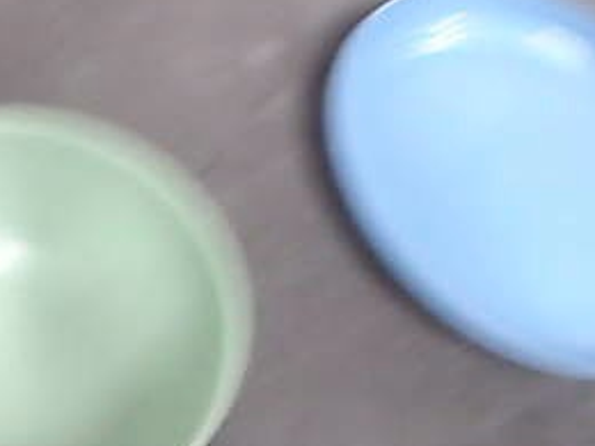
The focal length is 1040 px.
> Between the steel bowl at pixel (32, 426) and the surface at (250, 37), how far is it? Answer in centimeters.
Not in this picture.
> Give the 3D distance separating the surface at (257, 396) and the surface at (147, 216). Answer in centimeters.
7.9
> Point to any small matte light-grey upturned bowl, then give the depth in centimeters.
Not in view.
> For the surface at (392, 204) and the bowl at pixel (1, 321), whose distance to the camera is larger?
surface at (392, 204)
